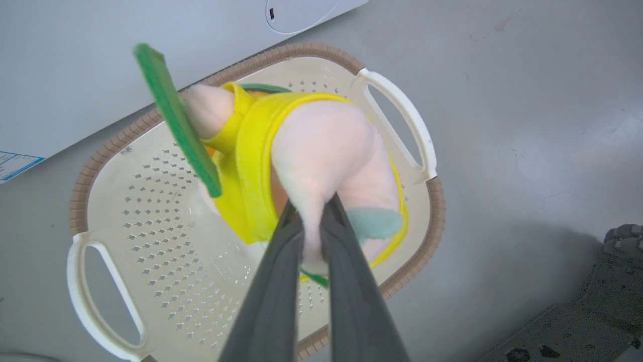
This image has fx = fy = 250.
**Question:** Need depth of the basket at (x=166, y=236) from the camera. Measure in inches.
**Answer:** 11.4

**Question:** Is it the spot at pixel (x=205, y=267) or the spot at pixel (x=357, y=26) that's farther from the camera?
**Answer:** spot at pixel (x=357, y=26)

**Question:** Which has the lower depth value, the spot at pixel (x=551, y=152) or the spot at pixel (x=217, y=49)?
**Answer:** spot at pixel (x=217, y=49)

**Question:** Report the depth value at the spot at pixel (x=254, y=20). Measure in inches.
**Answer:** 11.8

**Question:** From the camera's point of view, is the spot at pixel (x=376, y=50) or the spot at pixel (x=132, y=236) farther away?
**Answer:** spot at pixel (x=376, y=50)

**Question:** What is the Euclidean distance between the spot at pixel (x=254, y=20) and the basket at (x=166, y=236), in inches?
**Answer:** 11.2

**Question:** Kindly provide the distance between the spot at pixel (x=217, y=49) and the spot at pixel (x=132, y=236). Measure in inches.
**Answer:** 9.6

